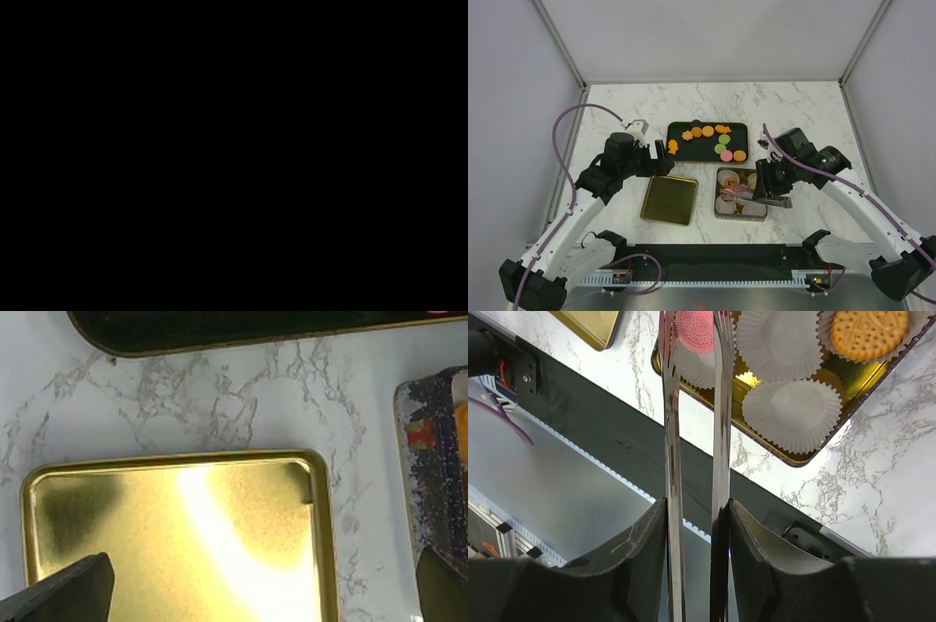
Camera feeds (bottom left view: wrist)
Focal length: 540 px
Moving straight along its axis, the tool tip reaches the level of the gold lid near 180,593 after 7.6 centimetres.
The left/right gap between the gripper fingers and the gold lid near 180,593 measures 4.9 centimetres to the left.
